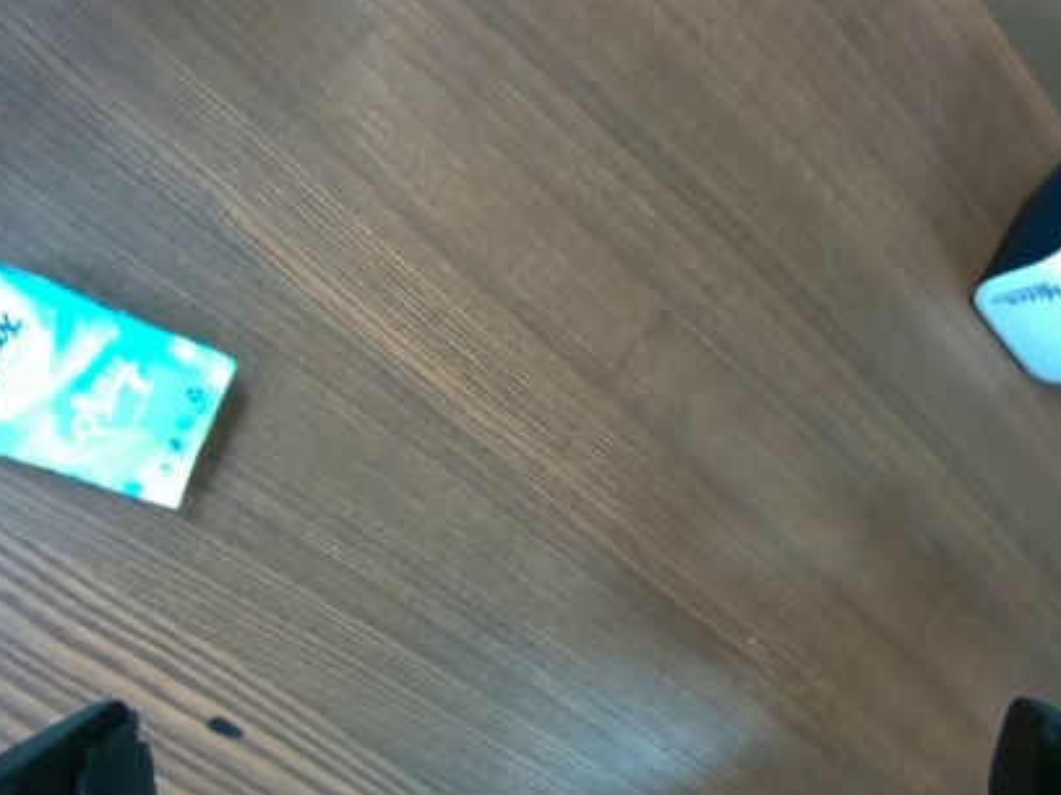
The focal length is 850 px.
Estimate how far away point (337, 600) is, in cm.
31.6
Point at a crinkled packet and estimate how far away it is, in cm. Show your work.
Pixel: (76, 392)
Edges: (46, 468), (112, 312)
Size in the image = √((112 - 46)² + (468 - 312)²) = 169 px
Actual size ≈ 5.0 cm
Depth = focal length · actual size / size in the image = 850 · 5.0 / 169 = 25.1 cm
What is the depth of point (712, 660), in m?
0.393
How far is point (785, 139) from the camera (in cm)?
41.1
